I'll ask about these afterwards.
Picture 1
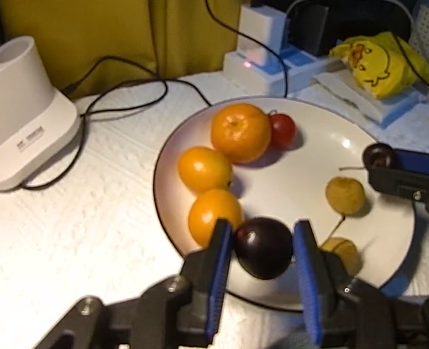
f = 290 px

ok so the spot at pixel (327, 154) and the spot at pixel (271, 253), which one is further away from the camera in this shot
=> The spot at pixel (327, 154).
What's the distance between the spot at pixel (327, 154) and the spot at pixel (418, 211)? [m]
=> 0.096m.
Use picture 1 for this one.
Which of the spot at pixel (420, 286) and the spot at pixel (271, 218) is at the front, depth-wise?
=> The spot at pixel (271, 218).
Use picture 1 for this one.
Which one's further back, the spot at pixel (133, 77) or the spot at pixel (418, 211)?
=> The spot at pixel (133, 77).
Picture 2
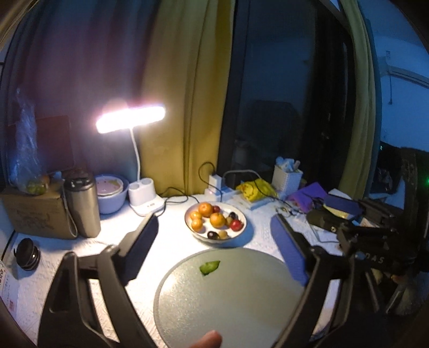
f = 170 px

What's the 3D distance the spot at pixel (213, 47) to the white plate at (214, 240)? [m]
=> 0.545m.
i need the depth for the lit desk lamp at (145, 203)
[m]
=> 0.499m.
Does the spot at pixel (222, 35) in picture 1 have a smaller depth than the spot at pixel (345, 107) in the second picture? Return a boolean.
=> True
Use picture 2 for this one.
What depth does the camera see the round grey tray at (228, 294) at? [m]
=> 0.259m.
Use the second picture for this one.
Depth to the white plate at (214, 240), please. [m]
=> 0.377m.
